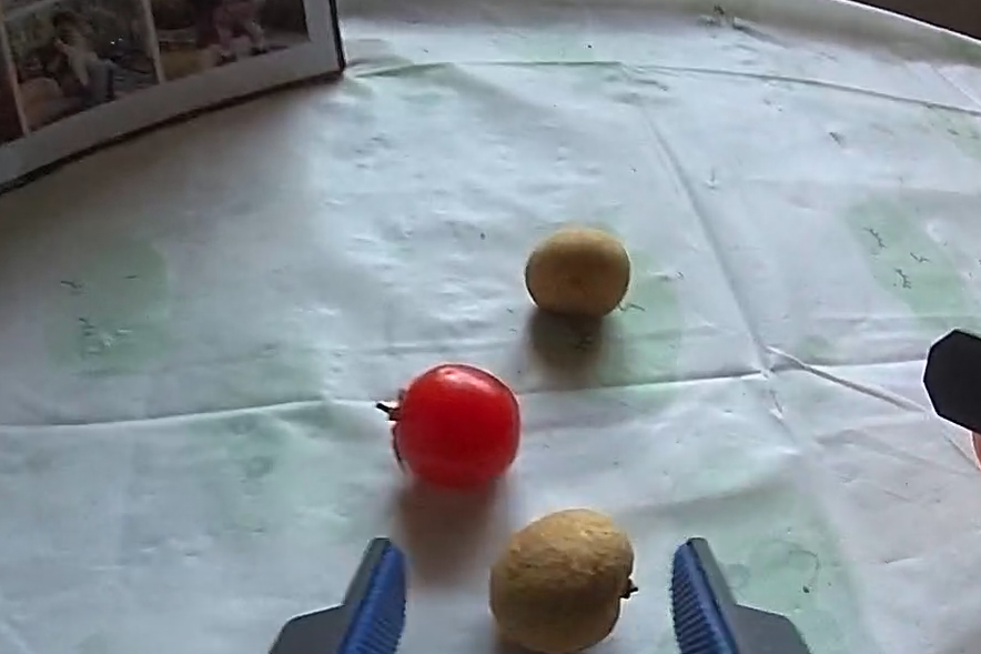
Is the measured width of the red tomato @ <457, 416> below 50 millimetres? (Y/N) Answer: Y
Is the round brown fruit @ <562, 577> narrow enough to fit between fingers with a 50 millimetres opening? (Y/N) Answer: Y
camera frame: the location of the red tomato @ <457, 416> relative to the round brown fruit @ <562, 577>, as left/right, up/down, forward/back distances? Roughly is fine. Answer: 21 millimetres left; 28 millimetres up; 23 millimetres forward
